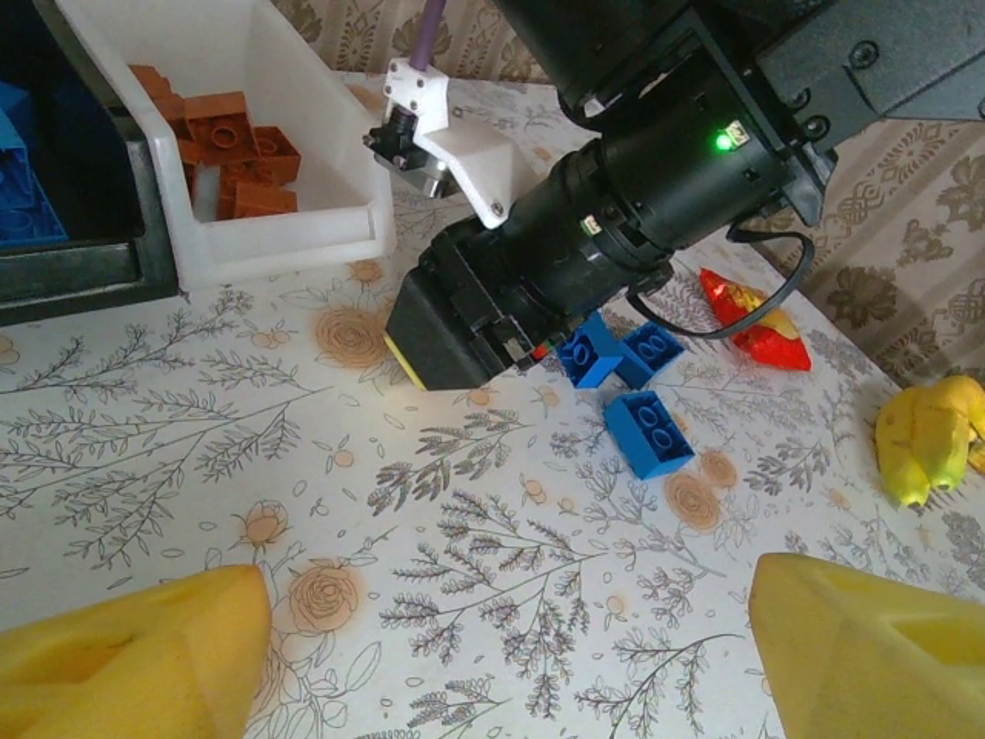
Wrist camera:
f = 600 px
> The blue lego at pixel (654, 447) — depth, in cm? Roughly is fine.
Approximately 34 centimetres.
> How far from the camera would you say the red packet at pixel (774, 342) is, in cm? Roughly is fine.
The red packet at pixel (774, 342) sits about 48 centimetres away.
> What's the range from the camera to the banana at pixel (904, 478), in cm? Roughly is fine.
43 centimetres from the camera.
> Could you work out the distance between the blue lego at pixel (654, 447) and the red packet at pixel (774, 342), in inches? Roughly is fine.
That's roughly 8 inches.
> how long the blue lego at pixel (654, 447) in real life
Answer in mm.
It comes to about 52 millimetres.
